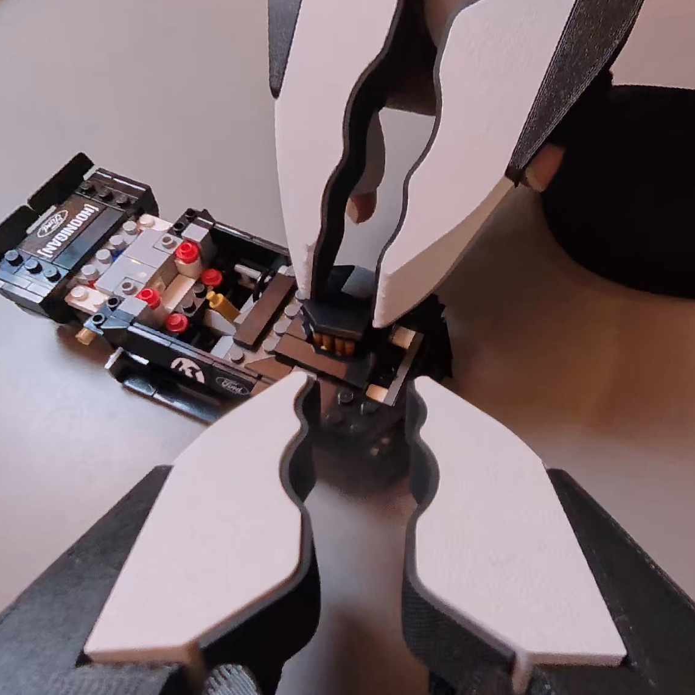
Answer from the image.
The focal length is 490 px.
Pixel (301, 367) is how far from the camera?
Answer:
6.4in
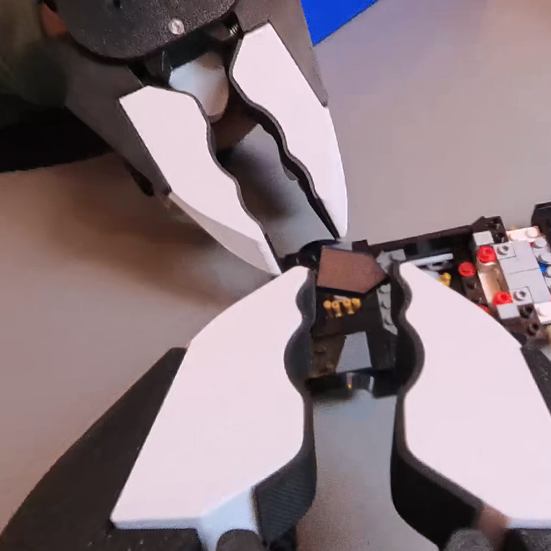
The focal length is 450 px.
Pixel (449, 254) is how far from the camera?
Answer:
8.2in
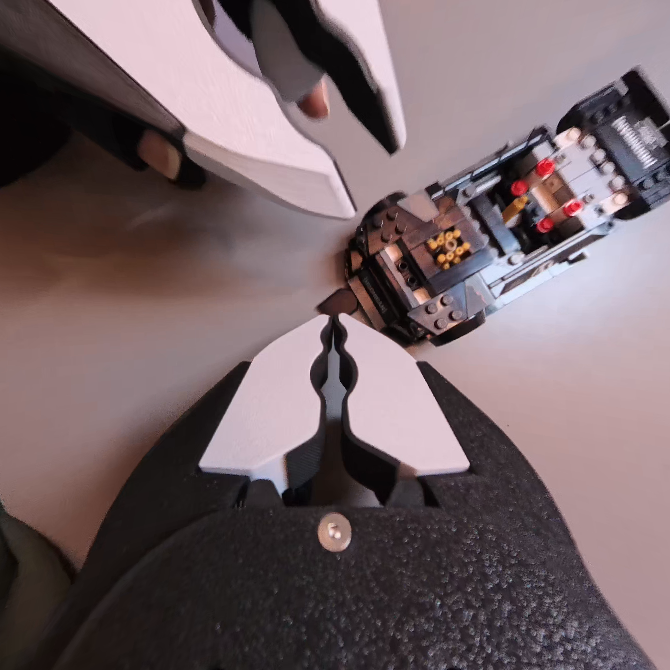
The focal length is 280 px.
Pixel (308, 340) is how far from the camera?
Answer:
4.2in
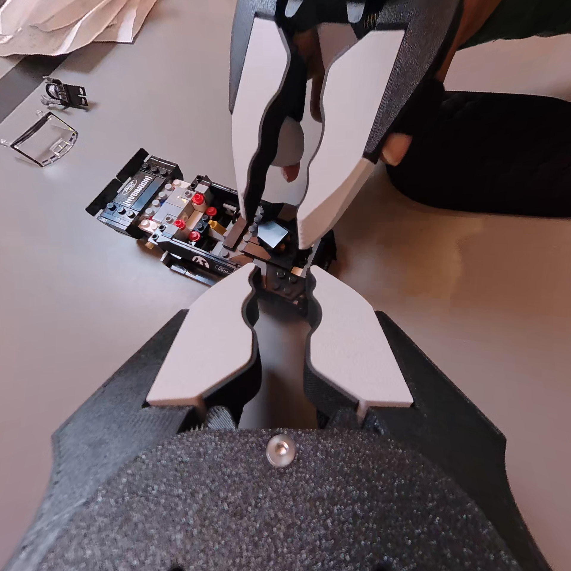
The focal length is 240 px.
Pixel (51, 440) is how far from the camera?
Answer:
5.2in
